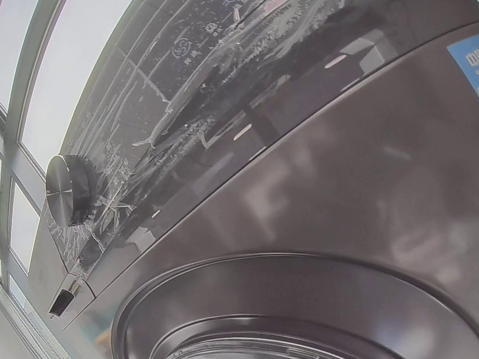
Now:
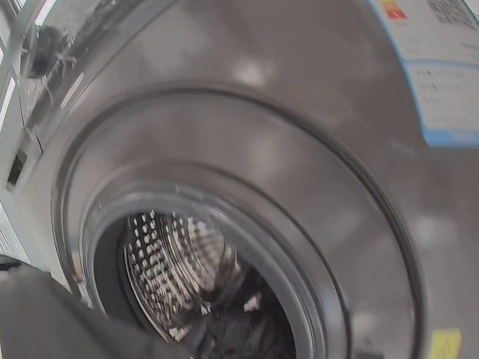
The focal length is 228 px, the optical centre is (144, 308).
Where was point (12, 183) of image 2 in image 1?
[56, 313]
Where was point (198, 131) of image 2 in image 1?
[310, 293]
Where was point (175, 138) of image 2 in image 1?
[279, 298]
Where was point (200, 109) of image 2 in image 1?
[315, 275]
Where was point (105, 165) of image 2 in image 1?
[181, 314]
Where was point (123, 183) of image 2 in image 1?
[208, 331]
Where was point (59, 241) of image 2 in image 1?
out of view
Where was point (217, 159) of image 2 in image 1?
[330, 318]
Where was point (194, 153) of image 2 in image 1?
[303, 312]
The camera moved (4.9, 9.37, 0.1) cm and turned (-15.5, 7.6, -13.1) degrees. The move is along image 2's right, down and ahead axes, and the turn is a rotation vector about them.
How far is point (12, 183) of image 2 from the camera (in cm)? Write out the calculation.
Match in image 1: (56, 313)
Lens distortion: too large to triangulate
Depth ≈ 32.9 cm
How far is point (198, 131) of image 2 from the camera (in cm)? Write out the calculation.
Match in image 1: (310, 293)
Lens distortion: too large to triangulate
Depth ≈ 12.2 cm
